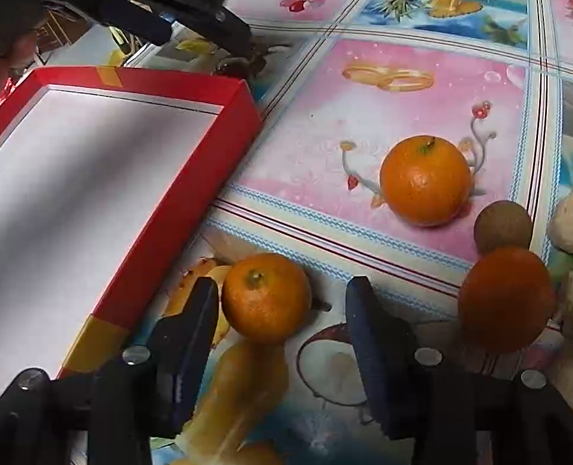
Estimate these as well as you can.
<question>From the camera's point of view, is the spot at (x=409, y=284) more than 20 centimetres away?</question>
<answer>no</answer>
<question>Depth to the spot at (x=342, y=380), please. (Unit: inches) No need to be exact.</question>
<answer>5 inches</answer>
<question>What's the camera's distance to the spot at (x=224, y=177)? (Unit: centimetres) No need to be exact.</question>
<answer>17 centimetres</answer>
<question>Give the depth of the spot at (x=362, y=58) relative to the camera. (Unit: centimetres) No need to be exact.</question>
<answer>20 centimetres</answer>
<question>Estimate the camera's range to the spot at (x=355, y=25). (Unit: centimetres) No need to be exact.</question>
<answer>22 centimetres</answer>
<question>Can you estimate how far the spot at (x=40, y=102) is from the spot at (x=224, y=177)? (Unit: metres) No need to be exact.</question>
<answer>0.24 metres</answer>
